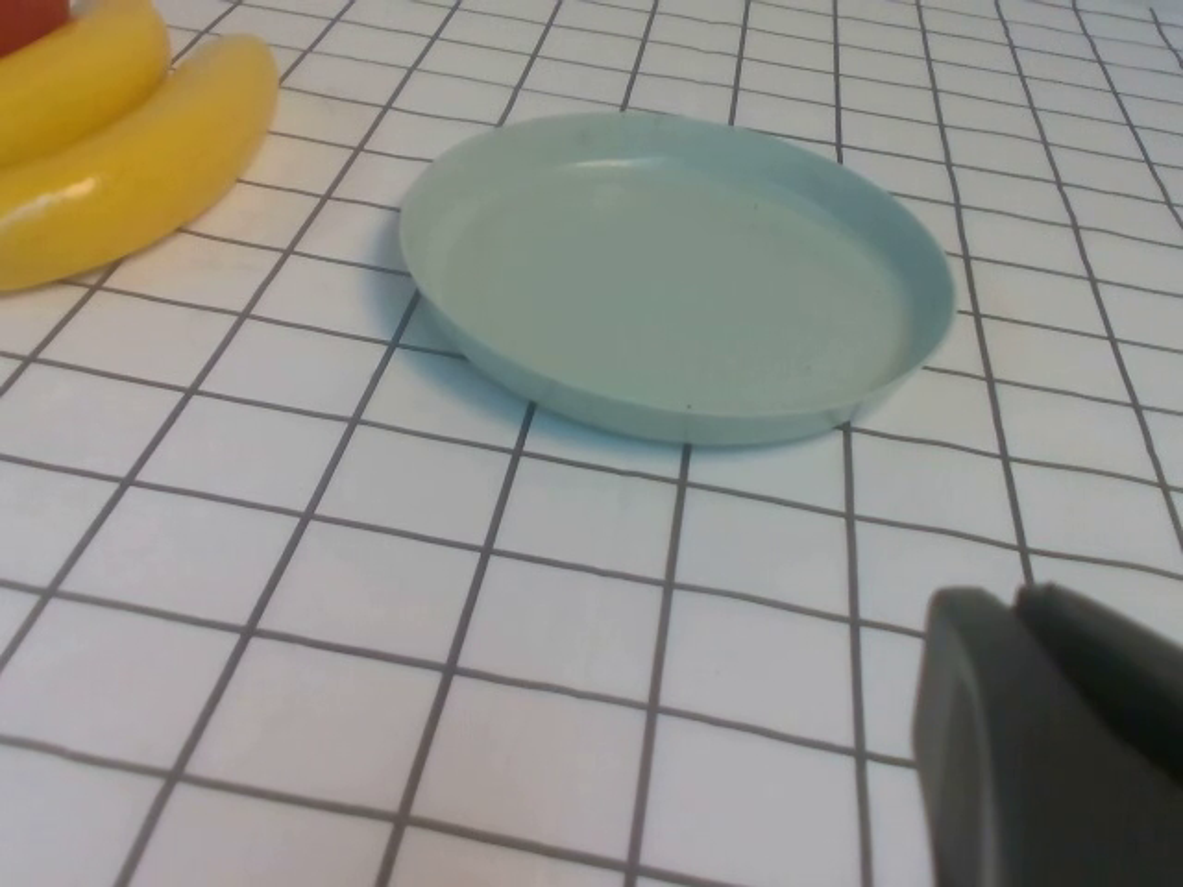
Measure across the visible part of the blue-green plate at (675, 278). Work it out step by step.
True size: about 18.7 cm
Opposite edges: (398, 225), (946, 334)
Apparent size = sqrt((946 - 398)^2 + (334 - 225)^2) = 559 px
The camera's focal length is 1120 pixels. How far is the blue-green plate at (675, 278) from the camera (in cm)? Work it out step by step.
Depth = focal length * true size / apparent size = 1120 * 18.7 / 559 = 37.5 cm
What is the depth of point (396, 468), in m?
0.328
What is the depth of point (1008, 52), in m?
0.611
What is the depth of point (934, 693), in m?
0.116
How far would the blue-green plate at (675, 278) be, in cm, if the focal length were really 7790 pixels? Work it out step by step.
Depth = focal length * true size / apparent size = 7790 * 18.7 / 559 = 260.6 cm
